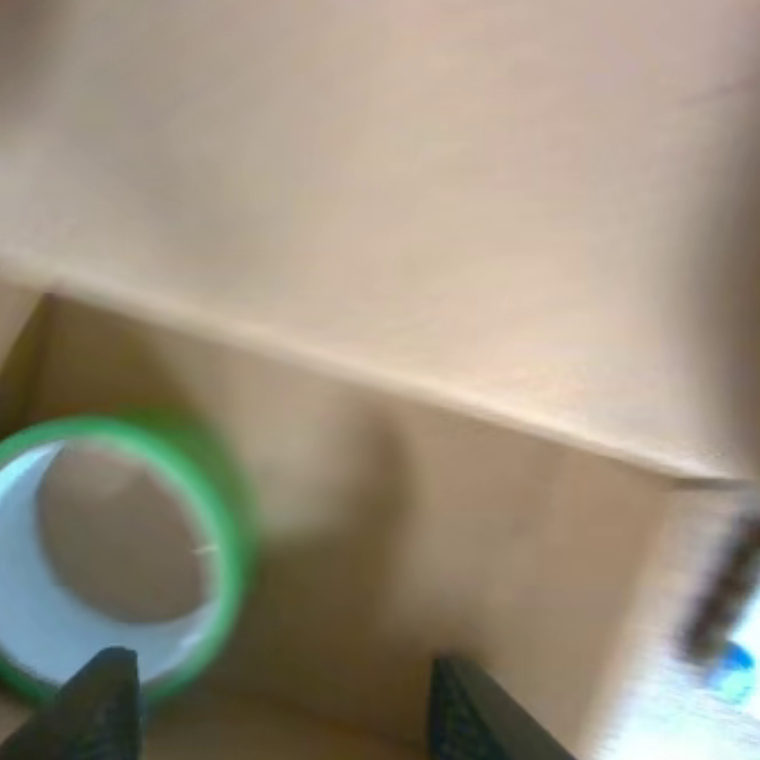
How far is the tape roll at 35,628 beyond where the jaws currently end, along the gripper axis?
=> 4.9 in
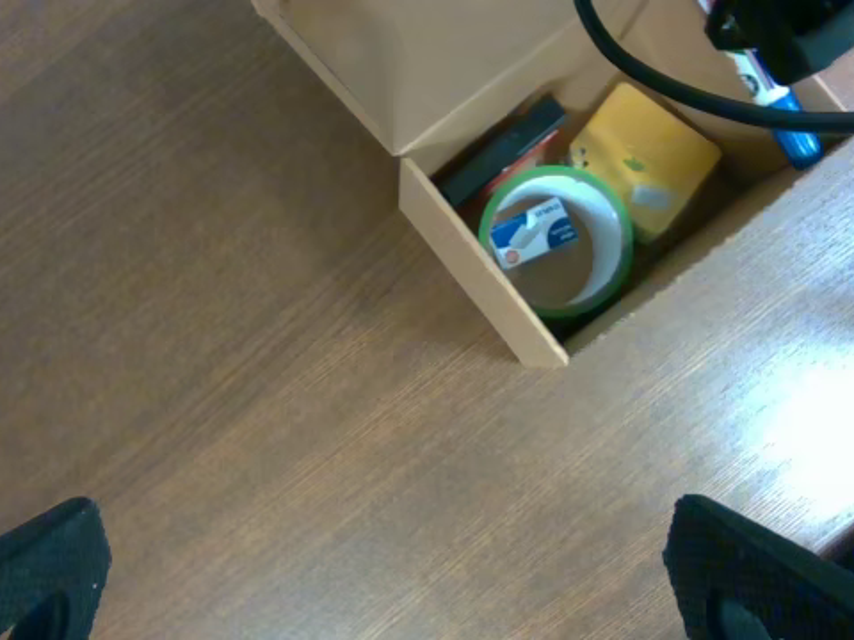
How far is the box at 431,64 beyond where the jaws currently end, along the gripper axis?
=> 10.0 in
